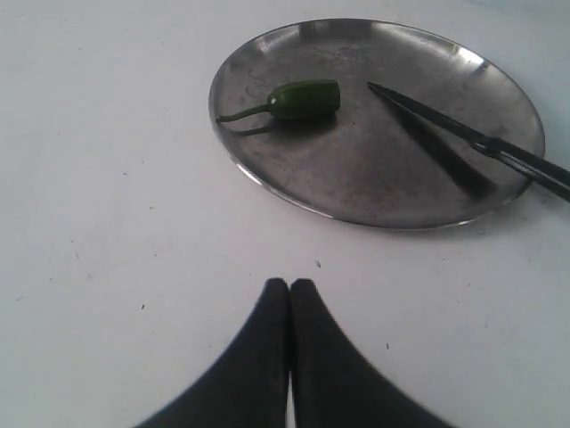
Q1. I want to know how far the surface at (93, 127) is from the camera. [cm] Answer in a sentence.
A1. From the viewpoint of this photo, the surface at (93, 127) is 32 cm away.

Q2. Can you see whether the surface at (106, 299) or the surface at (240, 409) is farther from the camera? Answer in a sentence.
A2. Comparing how far the surface at (106, 299) and the surface at (240, 409) are from the camera, the farther is the surface at (106, 299).

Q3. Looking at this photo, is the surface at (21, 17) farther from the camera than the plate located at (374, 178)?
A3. yes

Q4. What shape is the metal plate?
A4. The metal plate is round.

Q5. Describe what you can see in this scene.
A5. A round metal plate sits on a white, speckled surface, with a piece of green pepper and a thin dark utensil on it. The dark utensil reaches past the plate's right edge. A dark, pointed shape, probably part of the gripper, comes up from the bottom of the view.

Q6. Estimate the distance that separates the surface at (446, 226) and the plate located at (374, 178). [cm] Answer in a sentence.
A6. Going straight from the surface at (446, 226) to the plate located at (374, 178) covers 6 cm.

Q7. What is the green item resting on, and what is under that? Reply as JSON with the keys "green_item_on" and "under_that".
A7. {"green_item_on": "metal plate", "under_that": "white surface"}

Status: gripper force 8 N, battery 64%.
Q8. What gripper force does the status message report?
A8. The reported gripper force is 8 N.

